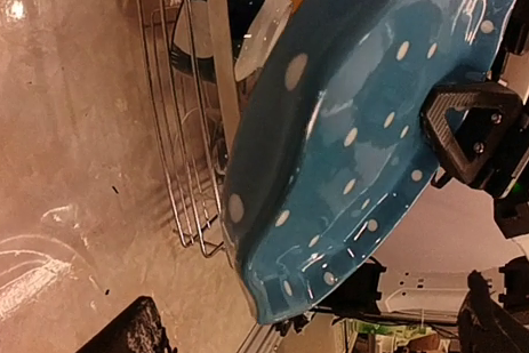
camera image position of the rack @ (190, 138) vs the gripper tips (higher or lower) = higher
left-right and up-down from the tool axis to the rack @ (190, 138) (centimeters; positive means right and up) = [-11.1, -10.0]
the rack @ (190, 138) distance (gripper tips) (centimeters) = 31.2
